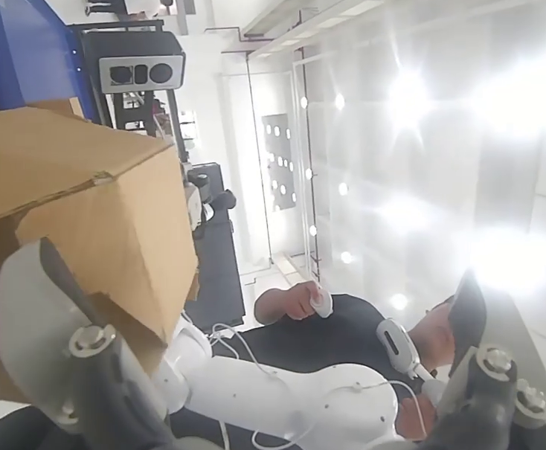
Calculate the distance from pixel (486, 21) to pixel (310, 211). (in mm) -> 4909 mm
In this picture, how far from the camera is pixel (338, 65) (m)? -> 7.389 m
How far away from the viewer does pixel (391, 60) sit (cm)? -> 633.3 cm
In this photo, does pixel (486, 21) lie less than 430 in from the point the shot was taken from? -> yes
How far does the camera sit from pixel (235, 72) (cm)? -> 749.3 cm
